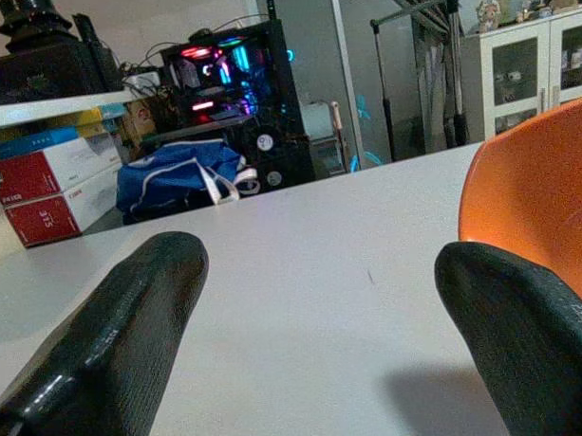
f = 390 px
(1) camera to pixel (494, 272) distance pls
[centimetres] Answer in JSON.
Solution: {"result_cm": 7.8}
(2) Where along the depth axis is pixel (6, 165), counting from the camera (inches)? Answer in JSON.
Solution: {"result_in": 32.7}
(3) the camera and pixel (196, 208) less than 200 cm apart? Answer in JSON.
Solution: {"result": true}
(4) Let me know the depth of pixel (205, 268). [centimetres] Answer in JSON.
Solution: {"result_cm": 10.7}
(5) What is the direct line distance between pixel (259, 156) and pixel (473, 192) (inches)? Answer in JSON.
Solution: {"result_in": 34.6}
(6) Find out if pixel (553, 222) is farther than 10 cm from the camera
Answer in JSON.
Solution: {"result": true}
